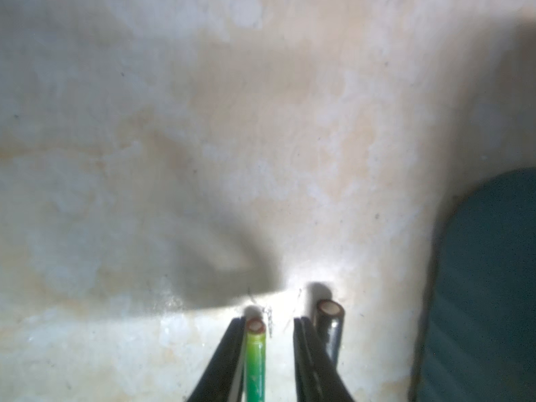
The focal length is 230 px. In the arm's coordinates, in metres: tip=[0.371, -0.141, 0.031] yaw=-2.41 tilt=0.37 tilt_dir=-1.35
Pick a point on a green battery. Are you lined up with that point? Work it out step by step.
Green battery: pixel (256, 354)
Spot straight below the gripper: (269, 306)
Gap right in the image ≈ -0.008 m
Gap up in the image ≈ -0.016 m
Image right, in the arm's axes = (cos(yaw), sin(yaw)) = (cos(-2.41), sin(-2.41)) = (-0.744, -0.668)
Image up, in the arm's axes = (-sin(yaw), cos(yaw)) = (0.668, -0.744)
Move = gap right × image right + gap up × image up = -0.008 × (-0.744, -0.668) + (-0.016) × (0.668, -0.744) = (-0.005, 0.017) m
Goal = tip + move = (0.371, -0.141) + (-0.005, 0.017) = (0.366, -0.124) m
Length of the move = √((-0.005)² + 0.017²) = 0.018 m
Lined up (within 0.02 m)? 0.018 < 0.02, so yes
